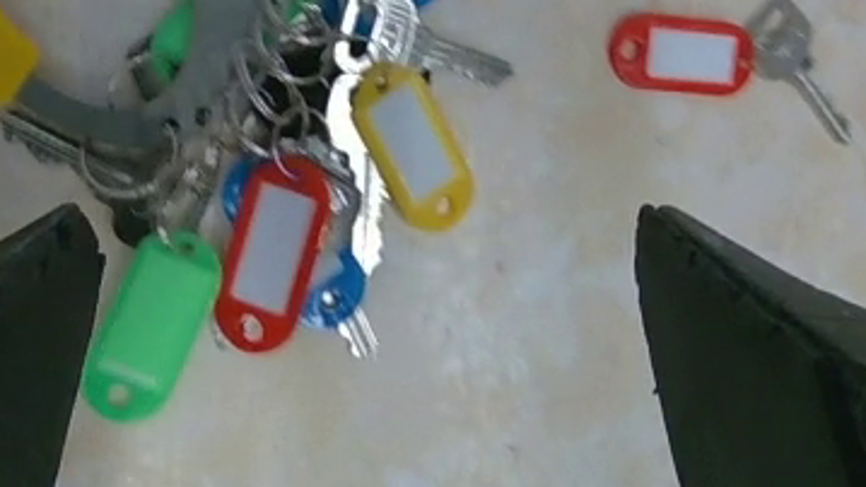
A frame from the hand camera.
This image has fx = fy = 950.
Does the yellow-tagged key at column 401, row 121 come in wider than 1 centimeter?
1: Yes
2: No
1: Yes
How must the red-tagged key at column 288, row 206 translate in the camera frame (left/right, up/down, forward/back) to arrive where the yellow-tagged key at column 401, row 121 is?
1: 2.8 centimeters right, 2.0 centimeters up and 1.6 centimeters forward
2: 2.8 centimeters right, 2.0 centimeters down and 1.6 centimeters forward
3: 2.8 centimeters left, 2.0 centimeters up and 1.6 centimeters forward
4: 2.8 centimeters left, 2.0 centimeters down and 1.6 centimeters forward
1: 2.8 centimeters right, 2.0 centimeters up and 1.6 centimeters forward
Is the red-tagged key at column 288, row 206 small enough across to fit between gripper fingers set to 5 centimeters?
1: No
2: Yes
2: Yes
